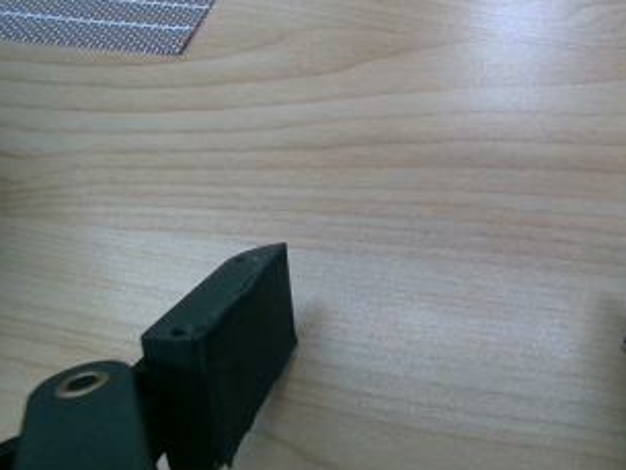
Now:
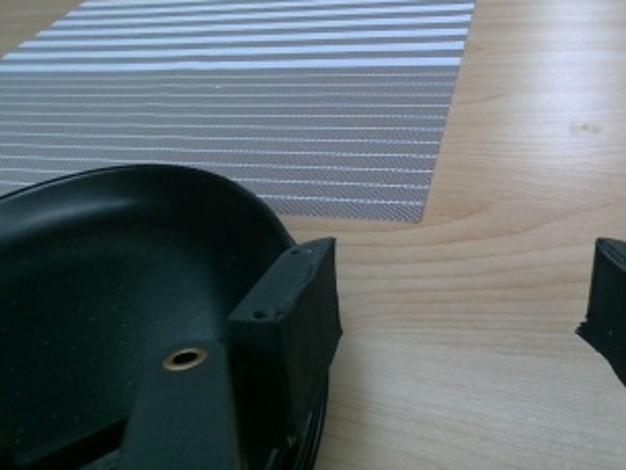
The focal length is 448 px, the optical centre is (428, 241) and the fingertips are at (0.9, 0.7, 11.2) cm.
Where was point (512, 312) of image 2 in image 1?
[283, 185]
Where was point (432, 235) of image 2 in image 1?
[194, 73]
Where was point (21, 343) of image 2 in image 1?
out of view
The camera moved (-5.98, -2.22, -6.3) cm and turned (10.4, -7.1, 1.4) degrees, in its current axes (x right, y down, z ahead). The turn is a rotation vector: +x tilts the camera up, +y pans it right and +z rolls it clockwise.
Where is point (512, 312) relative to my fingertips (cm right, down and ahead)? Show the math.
In image 1: (283, 185)
Lens distortion: small
With the camera's turn undone = (283, 185) rotated by (-10.4, 7.1, -1.4) degrees = (343, 270)
Parallax in x = 343 − 512 = -169 px
Pixels from centre = 343 − 428 = -85 px
Depth = (focal length × move right − pixels from centre × move ahead) ÷ parallax = (448 × (-5.98) − (-85) × (-6.3)) ÷ (-169) = (-2679.04 − 535.5) ÷ (-169) = -3214.54 ÷ (-169) = 19.0 cm
Right of the camera = (x − centre x) × depth ÷ focal length = (512 − 428) × 19.0 ÷ 448 = 3.6 cm
Down from the camera = (y − centre y) × depth ÷ focal length = (312 − 241) × 19.0 ÷ 448 = 3.0 cm
Offset = (right, down, depth) − fingertips = (3.6, 3.0, 19.0) − (0.9, 0.7, 11.2) = (2.7, 2.3, 7.8) cm
Is that point where the fingertips would close? no
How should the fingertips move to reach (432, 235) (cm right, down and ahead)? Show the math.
In image 1: (194, 73)
Lens distortion: small
With the camera's turn undone = (194, 73) rotated by (-10.4, 7.1, -1.4) degrees = (267, 172)
Parallax in x = 267 − 432 = -165 px
Pixels from centre = 267 − 428 = -161 px
Depth = (focal length × move right − pixels from centre × move ahead) ÷ parallax = (448 × (-5.98) − (-161) × (-6.3)) ÷ (-165) = (-2679.04 − 1014.3) ÷ (-165) = -3693.34 ÷ (-165) = 22.4 cm
Right of the camera = (x − centre x) × depth ÷ focal length = (432 − 428) × 22.4 ÷ 448 = 0.2 cm
Down from the camera = (y − centre y) × depth ÷ focal length = (235 − 241) × 22.4 ÷ 448 = -0.3 cm
Offset = (right, down, depth) − fingertips = (0.2, -0.3, 22.4) − (0.9, 0.7, 11.2) = (-0.7, -1.0, 11.2) cm
Is that point where the fingertips would close? no
